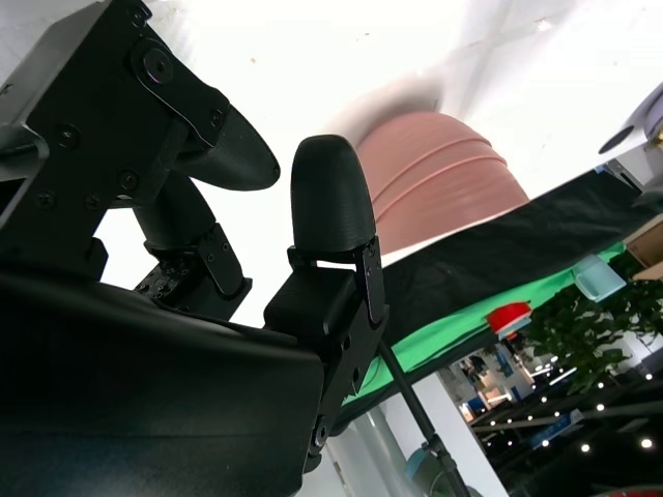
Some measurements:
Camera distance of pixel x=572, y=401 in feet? 13.2 feet
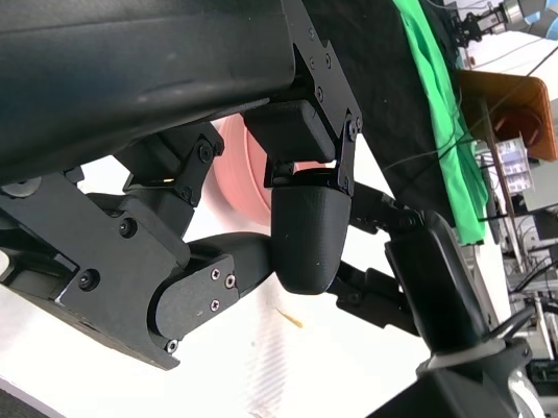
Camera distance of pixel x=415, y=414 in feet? 0.5 feet
